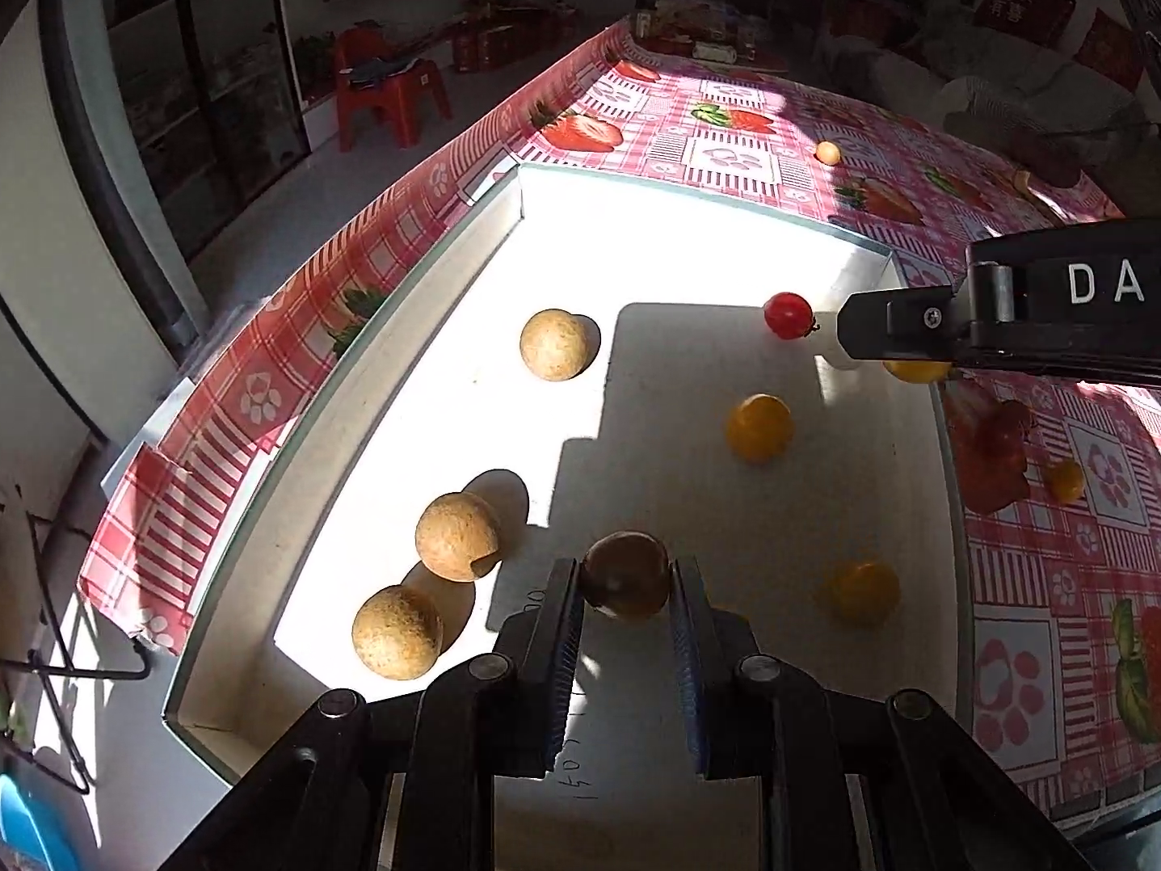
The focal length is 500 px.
Operator: Is the right half of the image free of the red cherry tomato at x=788, y=313?
Robot: no
Operator: Suppose scene points in front of the lens get negative z values. Which object's z is the maximum of the two, the dark brown round fruit at x=626, y=572 or the red cherry tomato at x=788, y=313?
Robot: the dark brown round fruit
Operator: Suppose you skip the dark brown round fruit at x=626, y=572 except when it is farther from the camera than the red cherry tomato at x=788, y=313. Do you skip the dark brown round fruit at x=626, y=572?
Robot: yes
